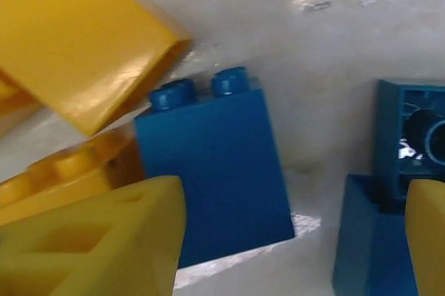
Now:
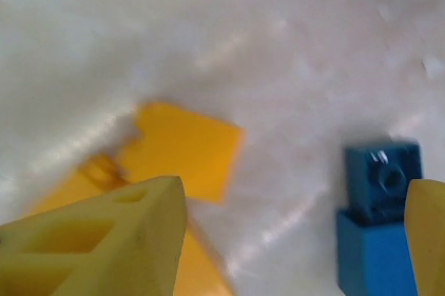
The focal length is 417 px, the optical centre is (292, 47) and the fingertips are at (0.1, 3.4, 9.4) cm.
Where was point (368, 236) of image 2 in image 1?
[385, 220]
